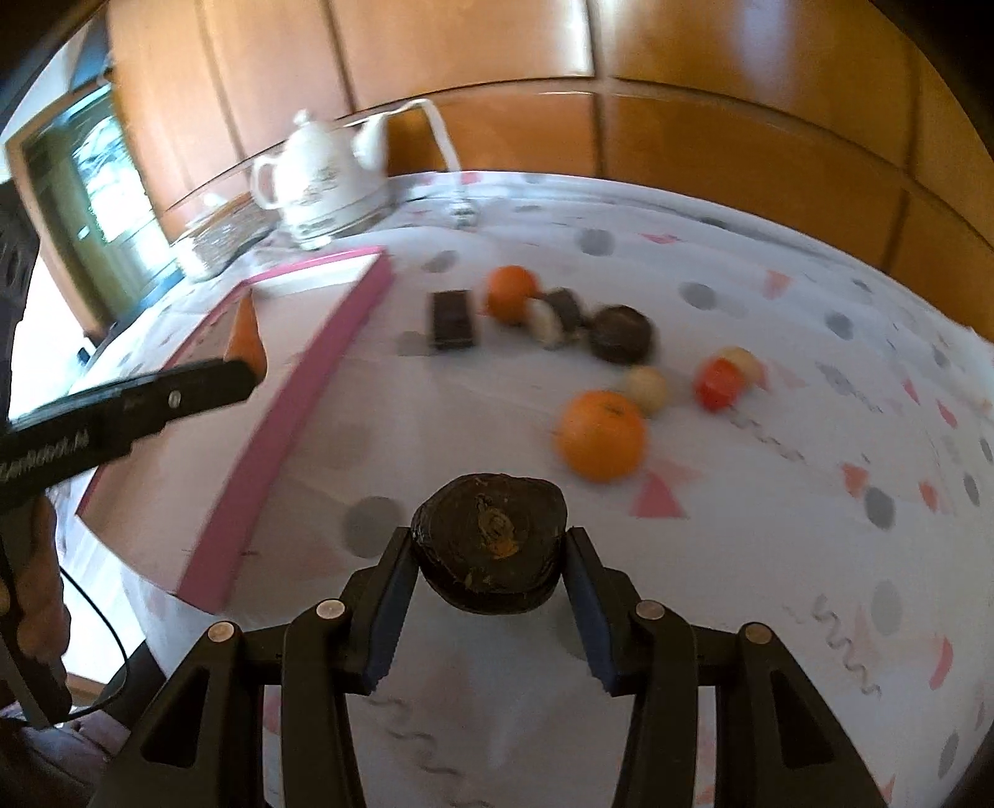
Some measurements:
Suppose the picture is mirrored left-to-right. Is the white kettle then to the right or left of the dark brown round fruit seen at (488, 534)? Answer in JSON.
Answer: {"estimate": "right"}
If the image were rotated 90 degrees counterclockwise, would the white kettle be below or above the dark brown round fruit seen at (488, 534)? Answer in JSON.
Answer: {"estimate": "below"}
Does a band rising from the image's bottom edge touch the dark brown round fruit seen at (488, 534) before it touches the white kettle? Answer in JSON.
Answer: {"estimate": "yes"}
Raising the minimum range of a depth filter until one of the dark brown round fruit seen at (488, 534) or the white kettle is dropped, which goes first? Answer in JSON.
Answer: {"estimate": "the dark brown round fruit"}
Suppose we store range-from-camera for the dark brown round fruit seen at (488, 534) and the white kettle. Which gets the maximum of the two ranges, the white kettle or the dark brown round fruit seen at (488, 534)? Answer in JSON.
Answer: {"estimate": "the white kettle"}
